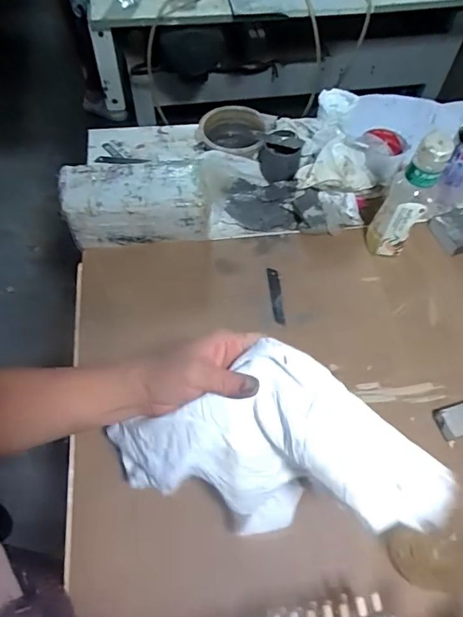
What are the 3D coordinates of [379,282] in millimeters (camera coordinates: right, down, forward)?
(227, -40, 709)

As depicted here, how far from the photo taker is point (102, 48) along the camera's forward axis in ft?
3.835

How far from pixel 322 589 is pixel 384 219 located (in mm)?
504

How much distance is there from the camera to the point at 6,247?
6.362 ft

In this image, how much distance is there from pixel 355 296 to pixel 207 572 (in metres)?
0.416

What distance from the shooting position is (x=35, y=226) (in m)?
1.973

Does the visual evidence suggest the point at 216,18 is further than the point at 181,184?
Yes

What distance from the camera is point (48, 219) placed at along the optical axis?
198.2 centimetres

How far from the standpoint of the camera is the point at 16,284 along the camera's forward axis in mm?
1898

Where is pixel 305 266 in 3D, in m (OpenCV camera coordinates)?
(0.116, -0.065, 0.722)

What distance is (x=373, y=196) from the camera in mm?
813

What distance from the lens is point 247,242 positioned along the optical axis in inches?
29.85

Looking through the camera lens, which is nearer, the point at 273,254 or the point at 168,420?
the point at 168,420

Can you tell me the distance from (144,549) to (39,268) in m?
1.614

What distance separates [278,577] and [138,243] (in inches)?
19.50

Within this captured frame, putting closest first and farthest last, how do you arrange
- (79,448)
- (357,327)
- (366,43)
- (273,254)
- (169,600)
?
(169,600), (79,448), (357,327), (273,254), (366,43)

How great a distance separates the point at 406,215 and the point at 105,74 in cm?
96.4

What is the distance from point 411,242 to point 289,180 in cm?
23.0

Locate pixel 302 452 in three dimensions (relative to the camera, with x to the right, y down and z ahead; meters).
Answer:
(0.056, 0.115, 0.368)

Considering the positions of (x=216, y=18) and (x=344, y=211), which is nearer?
(x=344, y=211)

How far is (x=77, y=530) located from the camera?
53.6cm

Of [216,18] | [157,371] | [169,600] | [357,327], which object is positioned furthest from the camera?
[216,18]

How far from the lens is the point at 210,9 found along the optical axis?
3.599ft
